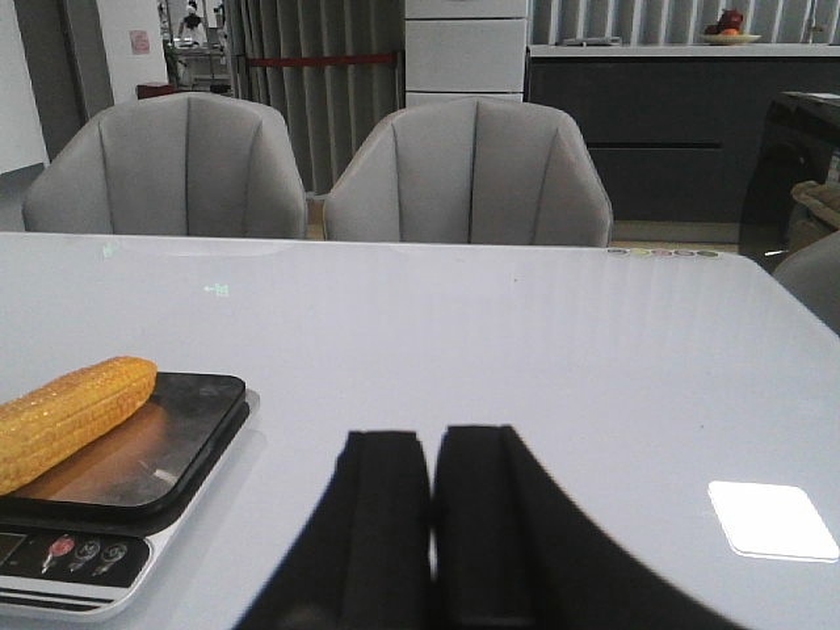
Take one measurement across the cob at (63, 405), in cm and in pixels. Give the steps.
Physical span ≈ 4.3 cm
Endpoints: (49, 382), (86, 443)
Span in the image = √((86 − 49)² + (443 − 382)²) = 71 px
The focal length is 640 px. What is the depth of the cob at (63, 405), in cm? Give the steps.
Depth = focal length × physical span / span in the image = 640 × 4.3 / 71 = 38.8 cm
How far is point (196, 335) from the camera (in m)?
0.626
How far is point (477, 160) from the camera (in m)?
1.161
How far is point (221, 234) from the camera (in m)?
1.205
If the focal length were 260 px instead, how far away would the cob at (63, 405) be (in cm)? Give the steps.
Depth = focal length × physical span / span in the image = 260 × 4.3 / 71 = 15.7 cm
